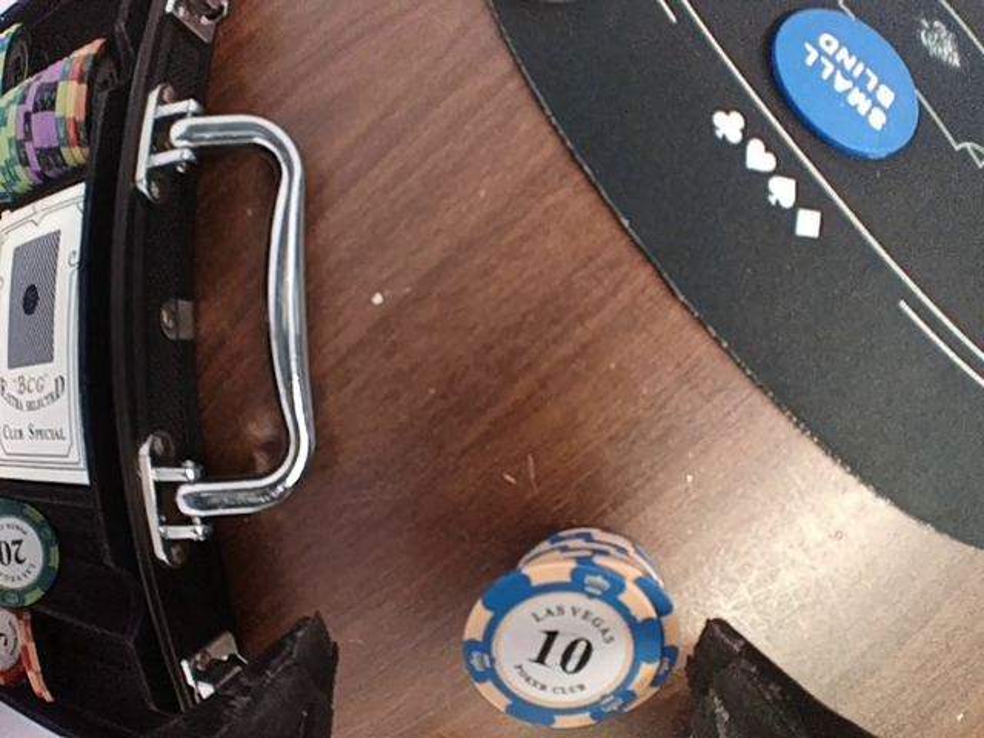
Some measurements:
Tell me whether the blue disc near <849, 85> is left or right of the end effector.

right

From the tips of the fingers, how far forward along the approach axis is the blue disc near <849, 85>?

roughly 0.069 metres

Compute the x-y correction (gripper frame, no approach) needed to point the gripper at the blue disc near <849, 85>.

right 0.094 metres and up 0.119 metres

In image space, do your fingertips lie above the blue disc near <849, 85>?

no

